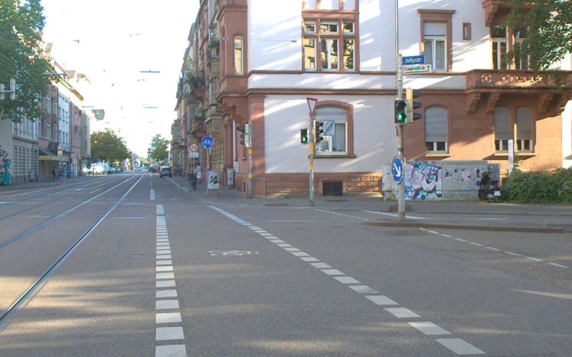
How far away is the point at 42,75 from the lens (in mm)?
57255

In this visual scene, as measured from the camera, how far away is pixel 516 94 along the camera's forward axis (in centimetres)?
3511

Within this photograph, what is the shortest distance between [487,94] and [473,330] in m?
29.6

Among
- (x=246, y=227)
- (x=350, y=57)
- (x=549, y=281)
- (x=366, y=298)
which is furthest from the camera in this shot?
(x=350, y=57)

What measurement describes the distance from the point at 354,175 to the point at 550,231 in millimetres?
18126

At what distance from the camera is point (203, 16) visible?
65.7 m

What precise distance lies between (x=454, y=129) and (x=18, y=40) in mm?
38351

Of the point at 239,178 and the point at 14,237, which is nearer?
the point at 14,237

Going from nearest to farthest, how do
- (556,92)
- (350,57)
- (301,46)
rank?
(301,46) → (556,92) → (350,57)

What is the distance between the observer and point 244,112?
34396mm

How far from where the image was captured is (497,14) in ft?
115

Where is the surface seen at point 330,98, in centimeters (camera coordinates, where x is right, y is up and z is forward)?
(210, 362, 3353)

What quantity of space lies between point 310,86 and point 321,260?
2270cm

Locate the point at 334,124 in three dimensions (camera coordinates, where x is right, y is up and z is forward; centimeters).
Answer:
(233, 250, 3427)

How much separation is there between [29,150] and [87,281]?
6996 centimetres

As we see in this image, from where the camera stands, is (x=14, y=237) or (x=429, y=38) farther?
(x=429, y=38)

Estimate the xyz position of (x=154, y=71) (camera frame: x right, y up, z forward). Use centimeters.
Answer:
(-1072, 830, 5732)

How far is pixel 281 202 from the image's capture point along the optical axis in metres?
30.0

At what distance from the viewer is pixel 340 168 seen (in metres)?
33.7

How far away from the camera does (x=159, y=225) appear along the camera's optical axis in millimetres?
18282

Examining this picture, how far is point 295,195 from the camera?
33.2m

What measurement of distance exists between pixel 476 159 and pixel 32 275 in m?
23.3
